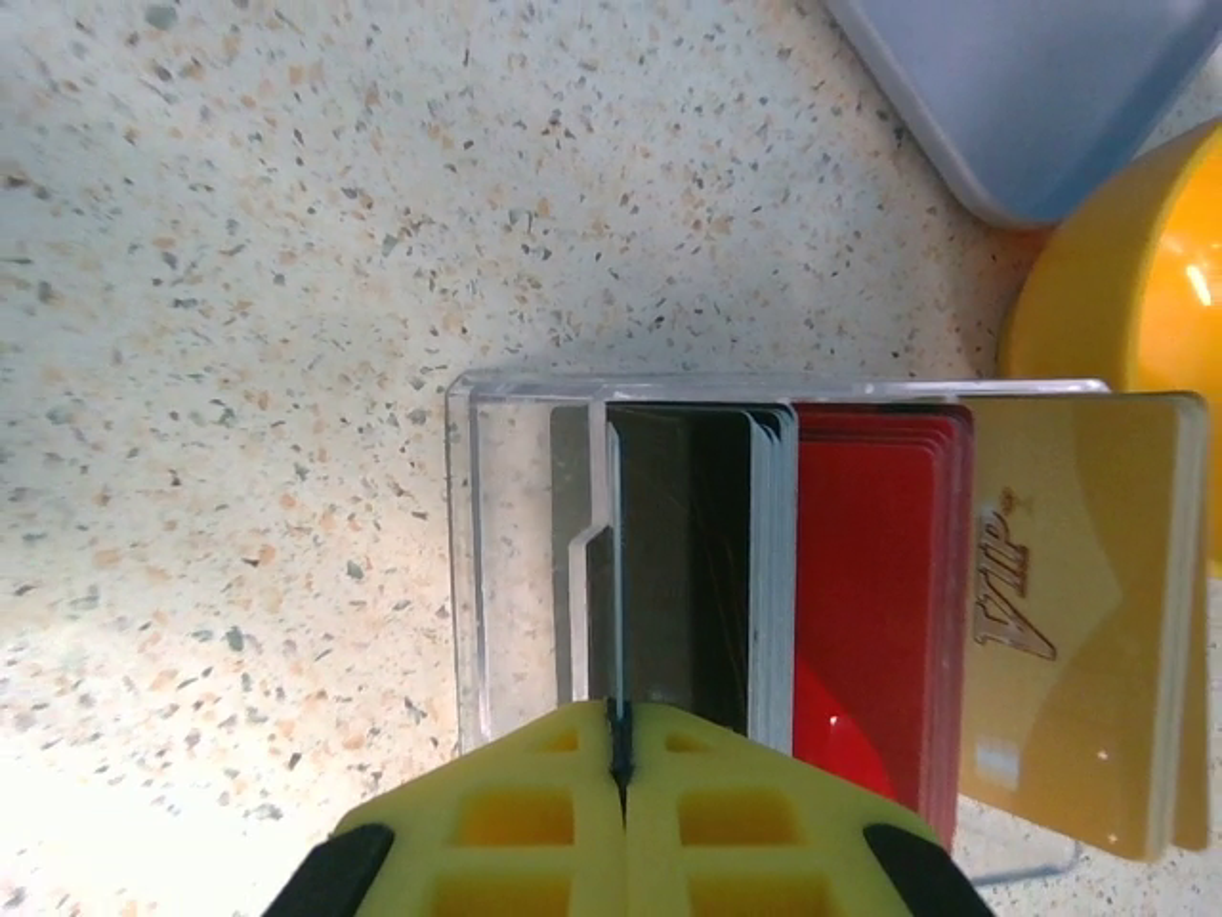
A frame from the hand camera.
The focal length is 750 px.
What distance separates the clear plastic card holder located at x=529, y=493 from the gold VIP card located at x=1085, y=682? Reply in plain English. ~0.118 m
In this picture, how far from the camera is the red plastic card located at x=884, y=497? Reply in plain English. Estimated at 0.136 m.
